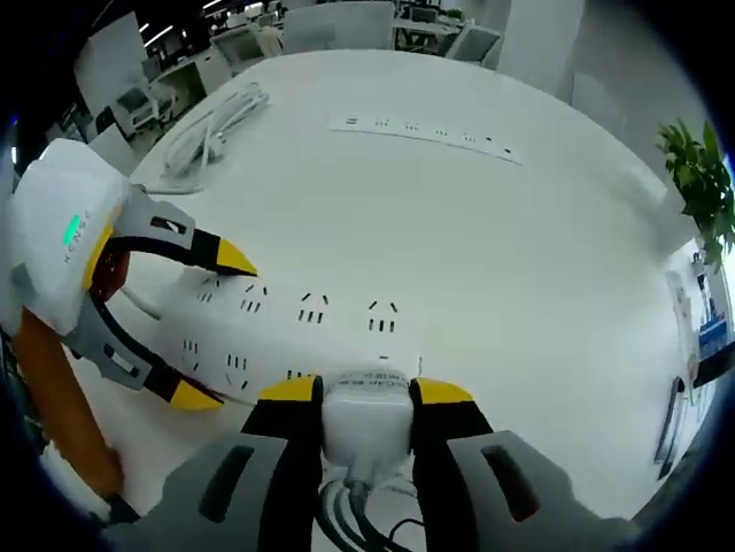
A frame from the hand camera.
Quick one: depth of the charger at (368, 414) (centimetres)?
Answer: 7.7 cm
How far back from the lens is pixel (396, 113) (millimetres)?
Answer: 308 mm
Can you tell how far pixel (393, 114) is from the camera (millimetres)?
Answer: 306 mm
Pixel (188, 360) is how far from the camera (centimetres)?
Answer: 13.7 cm
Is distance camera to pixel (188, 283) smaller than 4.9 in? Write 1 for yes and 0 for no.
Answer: 0
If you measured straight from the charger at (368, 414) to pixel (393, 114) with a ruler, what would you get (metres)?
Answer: 0.373 m
